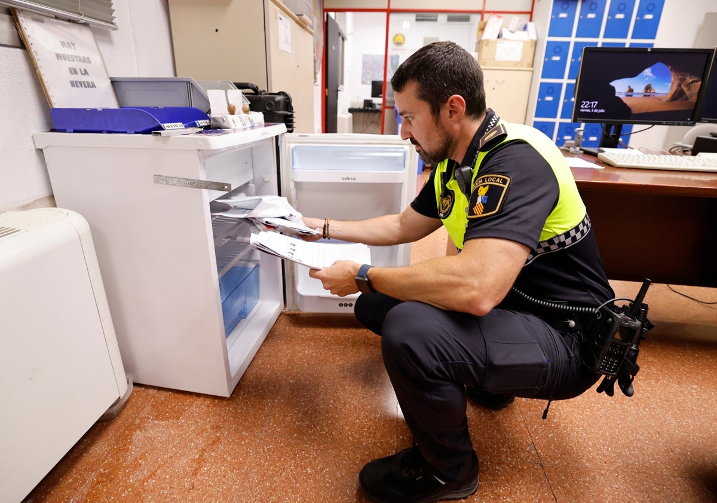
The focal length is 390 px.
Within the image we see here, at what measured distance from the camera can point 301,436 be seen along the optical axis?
1178mm

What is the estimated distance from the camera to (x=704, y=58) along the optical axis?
1.75m

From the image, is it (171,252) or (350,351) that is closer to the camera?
(171,252)

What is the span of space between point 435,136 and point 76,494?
130 cm

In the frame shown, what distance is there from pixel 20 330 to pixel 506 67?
5.00 metres

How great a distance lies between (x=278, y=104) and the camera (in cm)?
154

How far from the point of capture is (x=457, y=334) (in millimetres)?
874

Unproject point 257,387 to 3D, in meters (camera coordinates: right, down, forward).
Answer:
(-0.36, 0.49, 1.38)

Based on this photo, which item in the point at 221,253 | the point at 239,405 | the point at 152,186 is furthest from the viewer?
the point at 221,253

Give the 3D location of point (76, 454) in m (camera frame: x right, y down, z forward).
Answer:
(-0.80, 0.58, 1.10)

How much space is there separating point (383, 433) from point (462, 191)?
2.55 feet

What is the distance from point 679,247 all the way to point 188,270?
211 centimetres

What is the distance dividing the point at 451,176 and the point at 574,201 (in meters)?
0.32

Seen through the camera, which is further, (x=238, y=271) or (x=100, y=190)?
(x=238, y=271)

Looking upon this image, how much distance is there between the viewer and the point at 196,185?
3.41ft

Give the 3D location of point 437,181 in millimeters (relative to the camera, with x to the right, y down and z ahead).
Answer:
(241, -214, 1182)

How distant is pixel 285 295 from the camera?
1.89 m

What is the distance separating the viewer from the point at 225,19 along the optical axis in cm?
166

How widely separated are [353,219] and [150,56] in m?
1.08

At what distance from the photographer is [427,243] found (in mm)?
2803

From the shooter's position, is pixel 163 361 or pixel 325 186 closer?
pixel 163 361

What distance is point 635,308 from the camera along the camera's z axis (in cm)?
86

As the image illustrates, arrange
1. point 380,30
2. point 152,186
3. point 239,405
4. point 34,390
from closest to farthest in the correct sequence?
point 34,390, point 152,186, point 239,405, point 380,30
